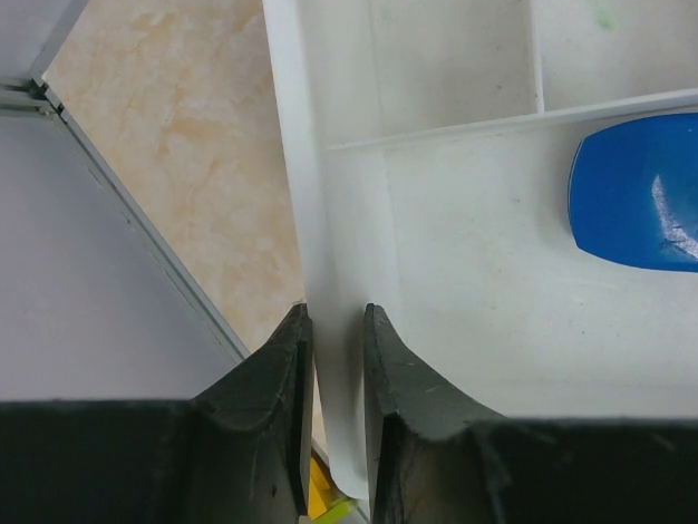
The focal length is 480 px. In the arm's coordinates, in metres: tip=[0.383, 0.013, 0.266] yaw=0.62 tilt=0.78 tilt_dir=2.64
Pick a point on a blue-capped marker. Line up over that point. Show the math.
Blue-capped marker: at (685, 184)
Spot straight below the gripper: (377, 290)
Offset right in the image ≈ 0.091 m
Offset up in the image ≈ 0.042 m
Image right, in the arm's axes = (cos(yaw), sin(yaw)) = (cos(0.62), sin(0.62)) = (0.814, 0.581)
Image up, in the arm's axes = (-sin(yaw), cos(yaw)) = (-0.581, 0.814)
Move = offset right × image right + offset up × image up = 0.091 × (0.814, 0.581) + 0.042 × (-0.581, 0.814) = (0.050, 0.087) m
Goal = tip + move = (0.383, 0.013) + (0.050, 0.087) = (0.433, 0.100) m
Distance to move = √(0.050² + 0.087²) = 0.100 m
Lined up before moving (within 0.02 m)? 0.100 ≥ 0.02, so no
